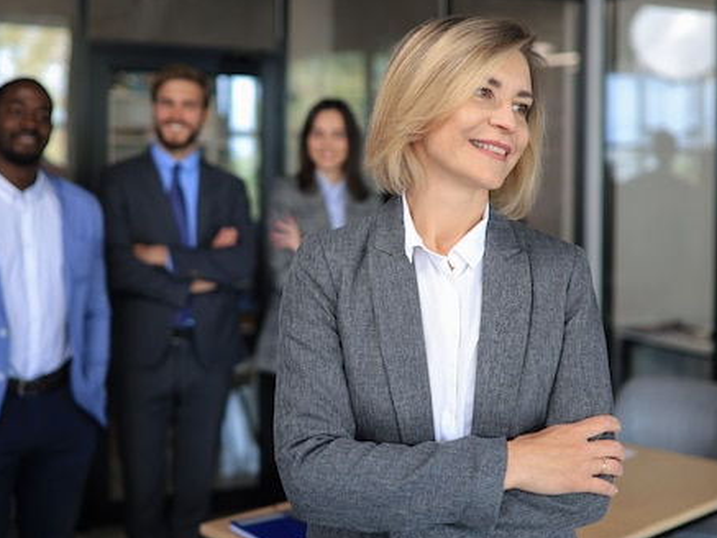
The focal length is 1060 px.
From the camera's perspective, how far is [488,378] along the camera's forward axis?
5.61 feet

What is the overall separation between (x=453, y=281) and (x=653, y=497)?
5.07ft

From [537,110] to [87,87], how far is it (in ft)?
12.3

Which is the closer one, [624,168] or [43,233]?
[43,233]

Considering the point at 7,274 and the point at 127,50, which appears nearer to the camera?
the point at 7,274

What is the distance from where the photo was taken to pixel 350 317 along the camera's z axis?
1.73m

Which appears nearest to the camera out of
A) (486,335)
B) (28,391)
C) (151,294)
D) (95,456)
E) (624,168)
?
(486,335)

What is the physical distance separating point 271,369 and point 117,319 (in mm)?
783

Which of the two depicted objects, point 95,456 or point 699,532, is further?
point 95,456

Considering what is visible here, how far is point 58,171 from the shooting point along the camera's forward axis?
16.7 feet

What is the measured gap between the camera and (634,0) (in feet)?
20.9

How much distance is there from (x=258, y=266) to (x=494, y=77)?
4089mm

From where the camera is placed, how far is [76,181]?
17.0ft

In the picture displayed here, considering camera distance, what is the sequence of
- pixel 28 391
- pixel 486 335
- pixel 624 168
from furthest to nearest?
pixel 624 168, pixel 28 391, pixel 486 335

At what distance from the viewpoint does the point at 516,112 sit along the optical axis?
176cm

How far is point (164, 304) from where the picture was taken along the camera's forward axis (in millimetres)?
4131

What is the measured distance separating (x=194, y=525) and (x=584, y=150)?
373 centimetres

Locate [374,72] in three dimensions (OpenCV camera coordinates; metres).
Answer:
(0.09, -1.11, 5.99)

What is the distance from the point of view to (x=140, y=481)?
397cm

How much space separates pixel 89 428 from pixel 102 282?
54 cm

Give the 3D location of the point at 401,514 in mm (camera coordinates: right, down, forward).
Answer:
(63, 364, 1576)

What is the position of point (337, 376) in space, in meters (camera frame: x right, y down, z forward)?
(-0.03, 0.17, 1.71)

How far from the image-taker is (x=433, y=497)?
5.14 feet
